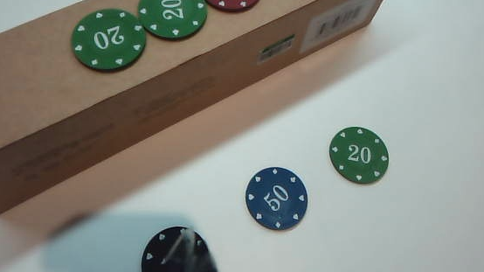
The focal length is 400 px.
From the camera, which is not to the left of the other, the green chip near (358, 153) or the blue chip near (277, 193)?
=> the green chip
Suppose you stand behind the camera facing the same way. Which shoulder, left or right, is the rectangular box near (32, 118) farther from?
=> right
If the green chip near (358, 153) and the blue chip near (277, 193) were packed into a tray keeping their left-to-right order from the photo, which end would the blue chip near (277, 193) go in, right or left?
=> left
